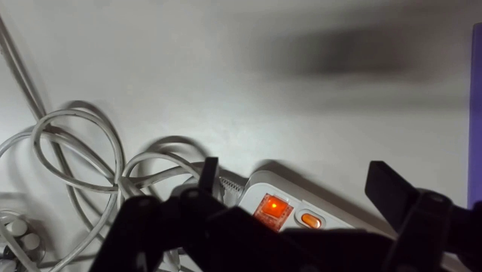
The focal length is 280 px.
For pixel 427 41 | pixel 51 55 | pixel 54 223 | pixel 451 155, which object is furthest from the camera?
pixel 54 223

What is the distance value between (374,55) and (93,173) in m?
0.349

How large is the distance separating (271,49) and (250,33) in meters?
0.025

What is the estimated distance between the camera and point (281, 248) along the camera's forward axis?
0.250ft

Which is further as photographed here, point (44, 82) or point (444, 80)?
point (44, 82)

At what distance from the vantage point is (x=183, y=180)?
1.103 feet

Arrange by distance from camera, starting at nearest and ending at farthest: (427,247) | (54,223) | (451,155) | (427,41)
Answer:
(427,247) → (427,41) → (451,155) → (54,223)

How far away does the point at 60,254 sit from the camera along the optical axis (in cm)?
39.4

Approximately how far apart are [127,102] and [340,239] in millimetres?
290

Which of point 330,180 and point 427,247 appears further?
point 330,180

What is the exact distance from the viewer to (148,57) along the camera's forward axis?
301mm

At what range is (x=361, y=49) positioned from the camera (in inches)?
10.65

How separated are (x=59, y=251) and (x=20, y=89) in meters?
0.227

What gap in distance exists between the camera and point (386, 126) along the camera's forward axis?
11.31 inches

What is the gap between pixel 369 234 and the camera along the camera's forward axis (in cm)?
9.7

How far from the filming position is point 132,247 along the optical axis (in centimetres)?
8.4

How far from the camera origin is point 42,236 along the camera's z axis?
38.9 centimetres

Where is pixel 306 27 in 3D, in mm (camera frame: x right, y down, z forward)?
(63, -107, 272)

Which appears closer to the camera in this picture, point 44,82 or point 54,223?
point 44,82

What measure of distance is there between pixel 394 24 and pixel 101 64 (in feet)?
1.009

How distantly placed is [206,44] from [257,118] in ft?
0.312

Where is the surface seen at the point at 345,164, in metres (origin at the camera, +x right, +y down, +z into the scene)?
(0.113, 0.030, 0.304)

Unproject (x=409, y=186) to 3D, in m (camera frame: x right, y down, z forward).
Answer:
(0.078, 0.023, 0.129)
